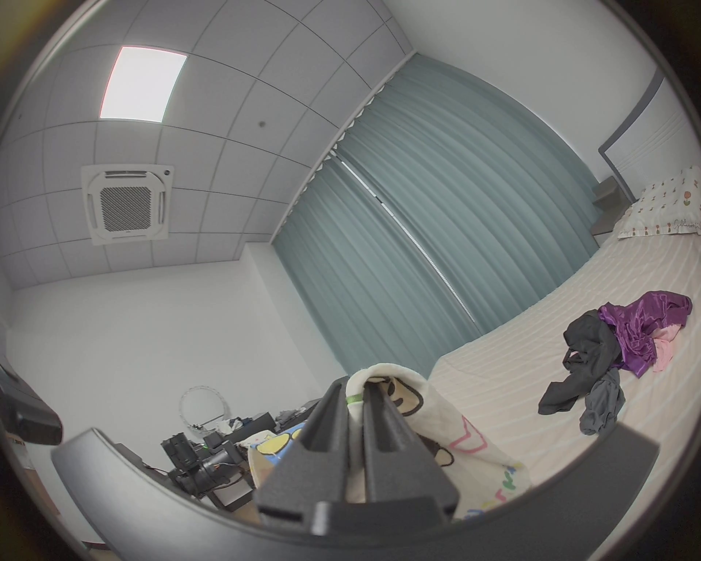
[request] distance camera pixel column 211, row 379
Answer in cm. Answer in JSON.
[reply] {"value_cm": 161.8}
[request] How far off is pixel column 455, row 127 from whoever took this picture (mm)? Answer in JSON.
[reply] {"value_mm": 1251}
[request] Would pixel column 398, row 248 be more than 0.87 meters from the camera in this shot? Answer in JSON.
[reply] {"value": true}
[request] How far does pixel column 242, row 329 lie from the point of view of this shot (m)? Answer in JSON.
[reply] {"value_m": 2.204}
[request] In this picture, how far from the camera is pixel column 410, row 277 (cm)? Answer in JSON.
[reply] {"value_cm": 170.9}
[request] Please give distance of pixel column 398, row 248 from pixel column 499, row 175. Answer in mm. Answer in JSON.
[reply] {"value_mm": 1098}
